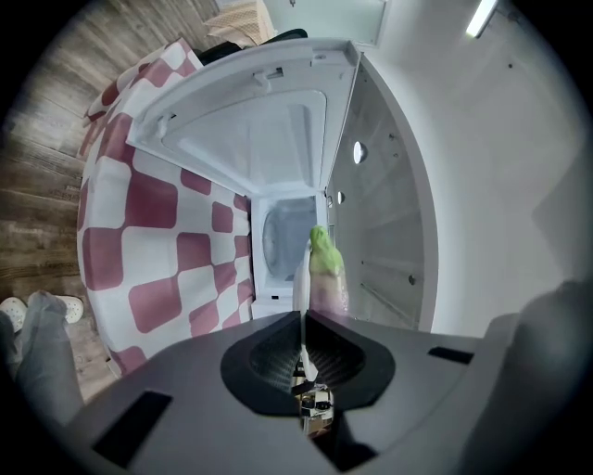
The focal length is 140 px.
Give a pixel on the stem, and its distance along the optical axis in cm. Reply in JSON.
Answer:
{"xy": [322, 252], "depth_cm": 11.2}

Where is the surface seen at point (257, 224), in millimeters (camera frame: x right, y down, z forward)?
(-130, -51, 430)

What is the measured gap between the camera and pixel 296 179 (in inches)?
12.63

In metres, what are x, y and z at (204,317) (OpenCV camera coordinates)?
(-0.182, 0.151, 0.221)

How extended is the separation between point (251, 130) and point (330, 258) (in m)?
0.176

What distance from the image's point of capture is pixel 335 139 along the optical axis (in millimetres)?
160

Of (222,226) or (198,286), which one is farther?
(222,226)

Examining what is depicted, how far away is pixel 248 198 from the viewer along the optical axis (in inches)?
17.96

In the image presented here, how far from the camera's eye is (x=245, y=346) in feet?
0.185

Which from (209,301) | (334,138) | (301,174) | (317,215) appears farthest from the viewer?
(317,215)

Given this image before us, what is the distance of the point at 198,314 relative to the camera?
0.209 meters

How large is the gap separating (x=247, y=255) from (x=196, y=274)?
0.216 metres

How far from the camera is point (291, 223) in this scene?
25.35 inches

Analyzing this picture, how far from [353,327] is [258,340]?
0.180ft

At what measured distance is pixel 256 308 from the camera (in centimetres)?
39.7

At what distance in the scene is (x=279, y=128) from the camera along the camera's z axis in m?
0.144

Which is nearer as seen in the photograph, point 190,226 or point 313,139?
point 313,139

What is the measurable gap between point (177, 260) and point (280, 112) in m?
0.251
